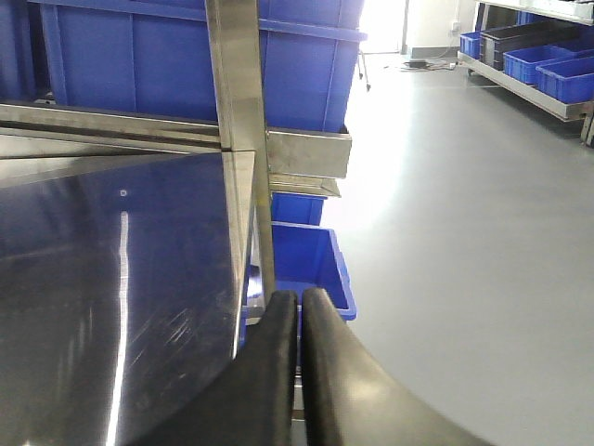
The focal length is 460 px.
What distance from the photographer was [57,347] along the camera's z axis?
316 millimetres

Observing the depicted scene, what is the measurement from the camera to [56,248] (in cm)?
43.3

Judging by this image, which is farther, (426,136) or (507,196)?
(426,136)

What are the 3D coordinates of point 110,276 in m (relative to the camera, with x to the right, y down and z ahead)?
(-0.155, 0.057, 0.389)

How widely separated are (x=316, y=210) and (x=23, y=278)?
40.63 inches

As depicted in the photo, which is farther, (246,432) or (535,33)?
(535,33)

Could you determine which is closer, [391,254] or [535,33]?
[391,254]

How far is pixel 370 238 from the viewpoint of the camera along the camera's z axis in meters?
1.918

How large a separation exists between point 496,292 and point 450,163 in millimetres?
1168

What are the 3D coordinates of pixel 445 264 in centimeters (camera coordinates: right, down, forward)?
(56.3, 21.2, 174.0)

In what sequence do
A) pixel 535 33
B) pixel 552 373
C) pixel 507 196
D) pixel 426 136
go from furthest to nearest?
pixel 535 33, pixel 426 136, pixel 507 196, pixel 552 373

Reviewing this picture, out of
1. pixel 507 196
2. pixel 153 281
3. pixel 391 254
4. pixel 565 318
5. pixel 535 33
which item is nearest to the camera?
pixel 153 281

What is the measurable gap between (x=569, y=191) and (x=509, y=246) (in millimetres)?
681

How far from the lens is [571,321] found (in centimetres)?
145.1

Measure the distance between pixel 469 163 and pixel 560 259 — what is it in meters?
0.959

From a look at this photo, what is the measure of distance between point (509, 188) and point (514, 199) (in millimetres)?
119

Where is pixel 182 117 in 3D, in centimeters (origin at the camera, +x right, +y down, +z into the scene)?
(-16.8, -13.5, 68.6)

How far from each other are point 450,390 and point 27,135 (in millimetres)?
1138

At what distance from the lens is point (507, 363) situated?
4.292ft

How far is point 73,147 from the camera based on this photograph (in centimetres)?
65.3

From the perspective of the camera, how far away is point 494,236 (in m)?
1.912

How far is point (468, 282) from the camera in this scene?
5.381ft

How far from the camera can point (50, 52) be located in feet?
2.199
